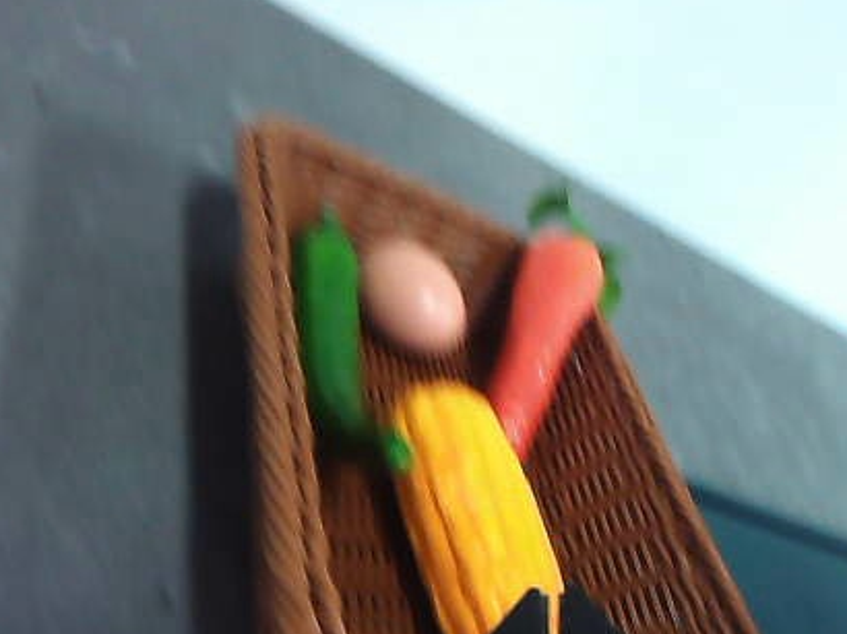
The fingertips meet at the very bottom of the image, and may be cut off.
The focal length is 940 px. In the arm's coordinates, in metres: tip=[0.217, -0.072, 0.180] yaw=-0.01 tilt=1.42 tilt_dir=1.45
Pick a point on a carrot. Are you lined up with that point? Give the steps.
Carrot: at (565, 281)
Spot straight below the gripper: below the image
Gap right in the image ≈ 0.063 m
Gap up in the image ≈ 0.324 m
Image right, in the arm's axes = (cos(yaw), sin(yaw)) = (cos(-0.01), sin(-0.01)) = (1.000, -0.010)
Image up, in the arm's axes = (-sin(yaw), cos(yaw)) = (0.010, 1.000)
Move = gap right × image right + gap up × image up = 0.063 × (1.000, -0.010) + 0.324 × (0.010, 1.000) = (0.066, 0.323) m
New position = tip + move = (0.217, -0.072) + (0.066, 0.323) = (0.283, 0.251) m
Distance to move = √(0.066² + 0.323²) = 0.330 m
Lined up (within 0.02 m)? 0.330 ≥ 0.02, so no
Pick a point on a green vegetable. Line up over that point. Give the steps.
Green vegetable: at (325, 267)
Spot straight below the gripper: below the image
Gap right in the image ≈ -0.037 m
Gap up in the image ≈ 0.270 m
Image right, in the arm's axes = (cos(yaw), sin(yaw)) = (cos(-0.01), sin(-0.01)) = (1.000, -0.010)
Image up, in the arm's axes = (-sin(yaw), cos(yaw)) = (0.010, 1.000)
Move = gap right × image right + gap up × image up = -0.037 × (1.000, -0.010) + 0.270 × (0.010, 1.000) = (-0.034, 0.270) m
New position = tip + move = (0.217, -0.072) + (-0.034, 0.270) = (0.183, 0.198) m
Distance to move = √((-0.034)² + 0.270²) = 0.272 m
Lined up before the move (within 0.02 m)? 0.272 ≥ 0.02, so no
